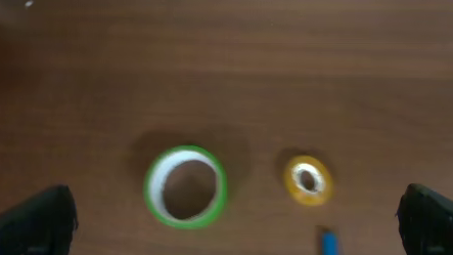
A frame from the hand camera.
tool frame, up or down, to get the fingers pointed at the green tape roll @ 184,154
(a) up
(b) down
(b) down
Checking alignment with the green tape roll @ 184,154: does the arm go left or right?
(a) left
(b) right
(a) left
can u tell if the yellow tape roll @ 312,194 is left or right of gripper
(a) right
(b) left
(a) right
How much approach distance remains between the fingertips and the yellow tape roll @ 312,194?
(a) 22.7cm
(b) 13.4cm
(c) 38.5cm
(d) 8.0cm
(a) 22.7cm
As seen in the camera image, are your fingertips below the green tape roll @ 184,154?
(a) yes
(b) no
(a) yes
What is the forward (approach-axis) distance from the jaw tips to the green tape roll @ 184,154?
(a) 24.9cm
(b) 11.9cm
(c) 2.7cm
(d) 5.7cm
(a) 24.9cm
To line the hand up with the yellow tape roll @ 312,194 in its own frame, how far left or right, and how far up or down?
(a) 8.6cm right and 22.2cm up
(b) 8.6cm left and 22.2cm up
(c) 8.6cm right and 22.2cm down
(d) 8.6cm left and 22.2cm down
(c) 8.6cm right and 22.2cm down
